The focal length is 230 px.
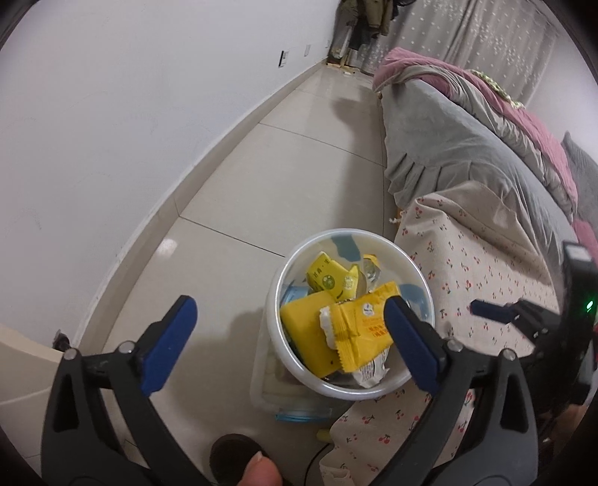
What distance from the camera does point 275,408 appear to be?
0.913 feet

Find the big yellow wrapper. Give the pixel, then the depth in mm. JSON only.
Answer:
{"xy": [361, 332], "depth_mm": 175}

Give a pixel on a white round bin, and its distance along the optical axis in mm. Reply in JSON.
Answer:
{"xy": [281, 276], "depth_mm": 215}

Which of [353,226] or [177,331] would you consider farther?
[353,226]

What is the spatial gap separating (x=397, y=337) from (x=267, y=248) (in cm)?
50.1

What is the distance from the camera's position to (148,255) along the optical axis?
0.479 m

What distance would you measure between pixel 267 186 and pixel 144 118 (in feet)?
1.420

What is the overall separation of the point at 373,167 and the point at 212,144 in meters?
0.632

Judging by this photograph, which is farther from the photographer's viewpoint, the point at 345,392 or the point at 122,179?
the point at 122,179

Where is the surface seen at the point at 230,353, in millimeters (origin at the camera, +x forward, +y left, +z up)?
(418, 122, -243)

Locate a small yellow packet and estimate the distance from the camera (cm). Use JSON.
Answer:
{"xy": [329, 278], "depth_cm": 25.1}

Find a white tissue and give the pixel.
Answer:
(324, 321)

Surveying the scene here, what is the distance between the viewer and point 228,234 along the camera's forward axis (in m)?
0.578

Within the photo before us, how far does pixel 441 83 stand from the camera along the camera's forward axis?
24.56 inches

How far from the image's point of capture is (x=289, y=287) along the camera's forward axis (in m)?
0.285

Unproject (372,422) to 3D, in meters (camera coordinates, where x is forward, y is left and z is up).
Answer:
(0.191, -0.098, -0.221)

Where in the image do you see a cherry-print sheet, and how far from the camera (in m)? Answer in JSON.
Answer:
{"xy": [467, 262], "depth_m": 0.261}

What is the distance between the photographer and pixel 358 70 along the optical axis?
2044 mm

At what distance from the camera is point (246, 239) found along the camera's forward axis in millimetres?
580

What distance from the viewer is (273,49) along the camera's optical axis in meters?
0.696

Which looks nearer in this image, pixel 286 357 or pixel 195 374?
pixel 286 357

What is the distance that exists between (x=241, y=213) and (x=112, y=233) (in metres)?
0.349
